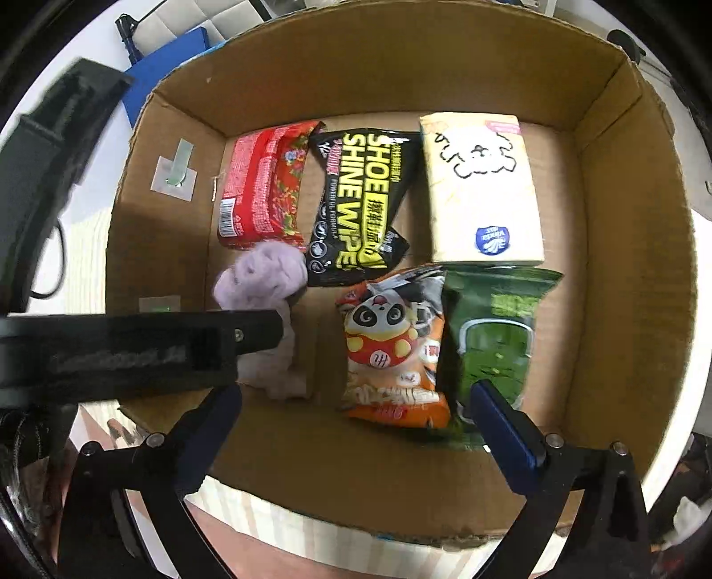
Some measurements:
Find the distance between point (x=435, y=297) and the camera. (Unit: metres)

0.143

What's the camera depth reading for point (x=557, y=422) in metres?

0.152

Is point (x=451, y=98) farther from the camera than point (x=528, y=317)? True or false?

True

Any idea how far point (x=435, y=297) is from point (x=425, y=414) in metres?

0.066

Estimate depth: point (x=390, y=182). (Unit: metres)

0.162

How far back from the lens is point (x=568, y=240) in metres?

0.149

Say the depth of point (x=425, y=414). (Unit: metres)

0.143

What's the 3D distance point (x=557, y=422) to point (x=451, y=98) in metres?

0.254

